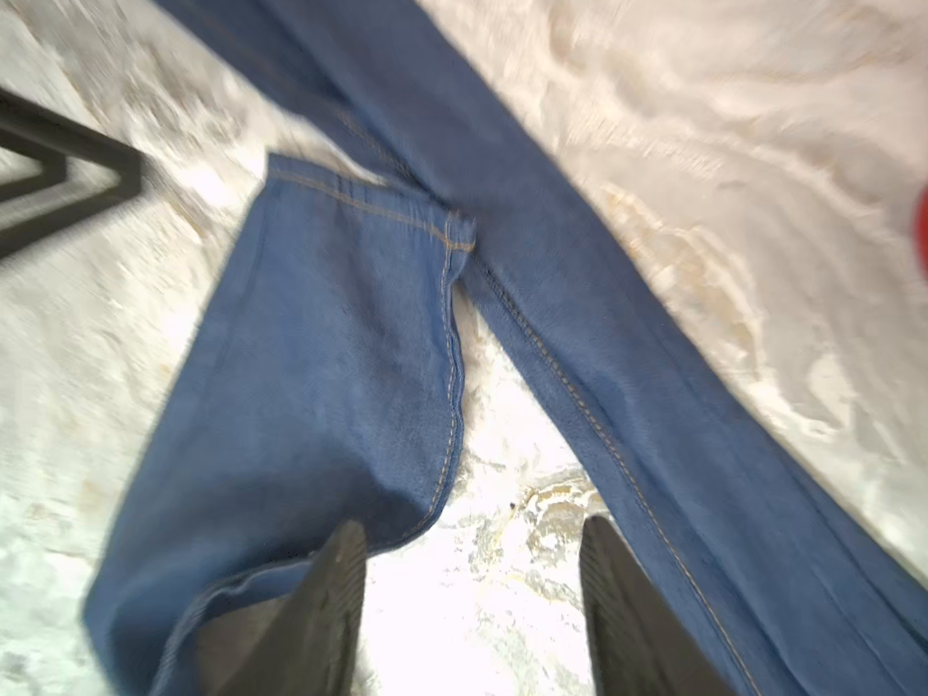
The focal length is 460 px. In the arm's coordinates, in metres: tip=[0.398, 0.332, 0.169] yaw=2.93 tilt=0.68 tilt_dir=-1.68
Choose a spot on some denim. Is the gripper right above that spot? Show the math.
Denim: at (799, 605)
Going straight down, the gripper lands at: (500, 452)
Offset right in the picture ≈ 0.141 m
Offset up in the picture ≈ -0.060 m
Picture right, in the arm's axes = (cos(yaw), sin(yaw)) = (cos(2.93), sin(2.93)) = (-0.978, 0.210)
Picture up, in the arm's axes = (-sin(yaw), cos(yaw)) = (-0.210, -0.978)
Move = offset right · picture right + offset up · picture up = 0.141 · (-0.978, 0.210) + (-0.060) · (-0.210, -0.978) = (-0.125, 0.088) m
New position = tip + move = (0.398, 0.332) + (-0.125, 0.088) = (0.273, 0.420) m
Distance to move = √((-0.125)² + 0.088²) = 0.153 m
Lined up (within 0.02 m)? 0.153 ≥ 0.02, so no
